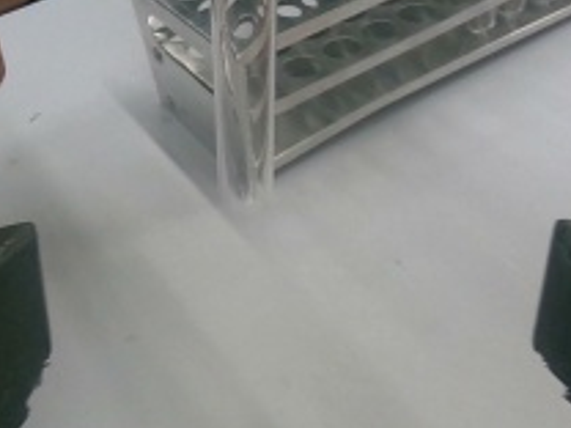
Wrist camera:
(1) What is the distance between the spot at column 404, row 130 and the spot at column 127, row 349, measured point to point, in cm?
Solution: 17.5
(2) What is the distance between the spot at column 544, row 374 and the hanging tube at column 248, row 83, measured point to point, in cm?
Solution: 15.7
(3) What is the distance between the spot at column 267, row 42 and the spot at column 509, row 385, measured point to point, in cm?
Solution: 15.8
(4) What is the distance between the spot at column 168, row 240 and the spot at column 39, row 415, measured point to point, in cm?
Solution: 9.4
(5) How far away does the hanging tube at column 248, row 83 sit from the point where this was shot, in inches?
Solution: 9.8
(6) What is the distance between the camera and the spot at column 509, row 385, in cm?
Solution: 20.6
